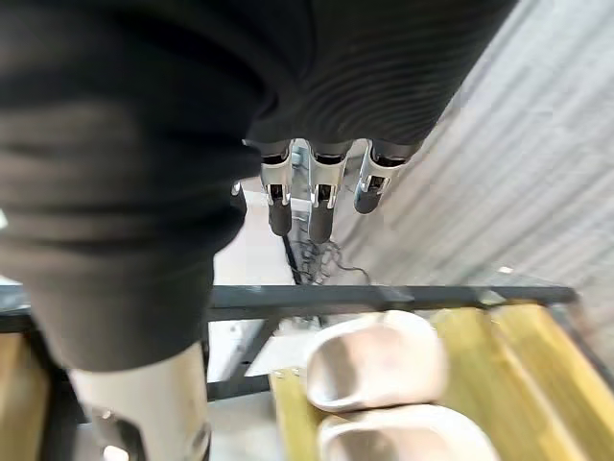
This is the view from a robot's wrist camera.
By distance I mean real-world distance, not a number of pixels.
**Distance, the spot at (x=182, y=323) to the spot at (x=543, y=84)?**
The spot at (x=182, y=323) and the spot at (x=543, y=84) sit about 31.8 in from each other.

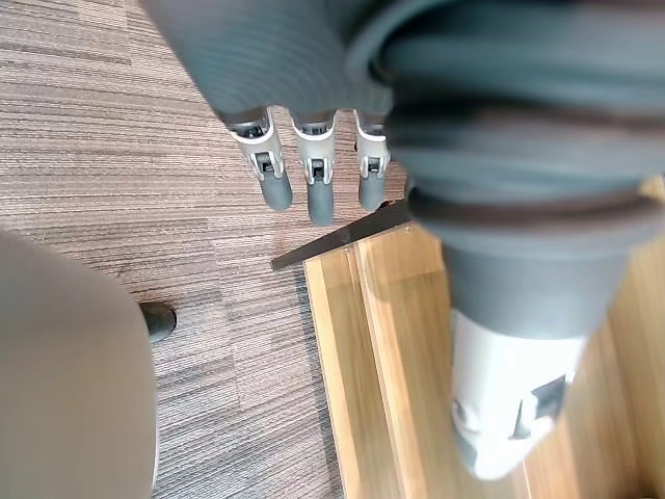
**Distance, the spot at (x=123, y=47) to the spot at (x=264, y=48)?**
The spot at (x=123, y=47) and the spot at (x=264, y=48) sit about 26.2 in from each other.

